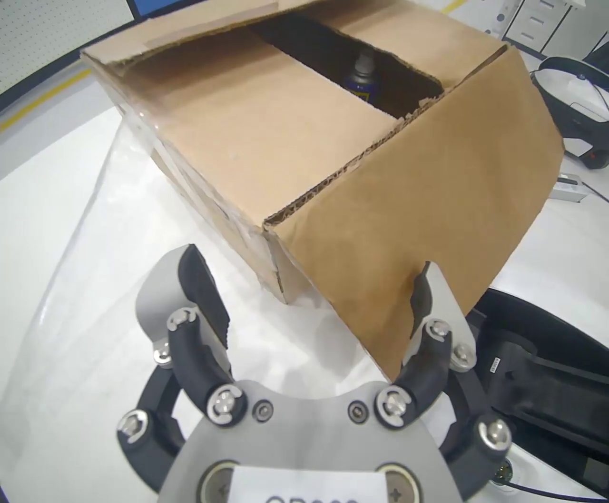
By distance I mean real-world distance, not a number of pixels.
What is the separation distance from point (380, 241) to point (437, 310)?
44 millimetres

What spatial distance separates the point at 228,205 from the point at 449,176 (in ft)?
0.436

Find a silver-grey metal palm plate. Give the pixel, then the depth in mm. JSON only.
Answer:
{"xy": [305, 428], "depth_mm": 56}

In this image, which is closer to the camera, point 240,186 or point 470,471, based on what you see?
point 470,471

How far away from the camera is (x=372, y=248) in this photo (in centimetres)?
11.8

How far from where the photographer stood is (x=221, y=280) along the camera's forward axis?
0.830ft

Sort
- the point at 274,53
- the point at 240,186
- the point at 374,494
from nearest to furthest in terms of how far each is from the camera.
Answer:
the point at 374,494, the point at 240,186, the point at 274,53

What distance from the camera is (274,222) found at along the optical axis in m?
0.102

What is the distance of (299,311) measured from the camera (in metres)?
0.242

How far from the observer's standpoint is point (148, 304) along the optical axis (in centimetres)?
8.4

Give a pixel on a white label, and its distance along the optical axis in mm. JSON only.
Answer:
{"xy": [308, 486], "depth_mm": 46}

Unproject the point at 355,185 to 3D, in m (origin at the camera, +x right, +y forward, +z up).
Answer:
(0.023, 0.113, 0.033)

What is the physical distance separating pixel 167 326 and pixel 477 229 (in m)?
0.189

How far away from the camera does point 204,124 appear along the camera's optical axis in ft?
0.420

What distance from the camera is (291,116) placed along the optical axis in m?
0.132

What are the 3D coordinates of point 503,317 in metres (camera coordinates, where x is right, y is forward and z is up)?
(0.489, 0.547, -0.166)

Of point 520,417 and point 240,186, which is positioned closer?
point 240,186

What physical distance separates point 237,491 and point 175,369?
39mm

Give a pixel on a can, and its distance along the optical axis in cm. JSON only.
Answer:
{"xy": [363, 76], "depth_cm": 26.8}

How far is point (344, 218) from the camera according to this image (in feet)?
0.364
